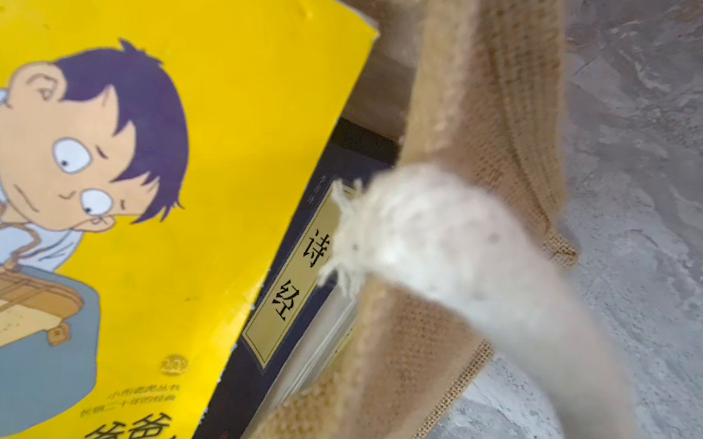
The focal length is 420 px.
(1) From the camera, how far is pixel (651, 75), in inches?
Solution: about 11.7 inches
(2) Range to pixel (244, 137), in inches?
Solution: about 3.7 inches
(3) From the camera, how far is pixel (49, 209), in inches?
Solution: about 3.0 inches
(4) How far does the camera sit from pixel (106, 364), in inches?
Solution: about 3.8 inches
(5) In this image, which is closer: pixel (302, 177) or pixel (32, 209)?
Solution: pixel (32, 209)
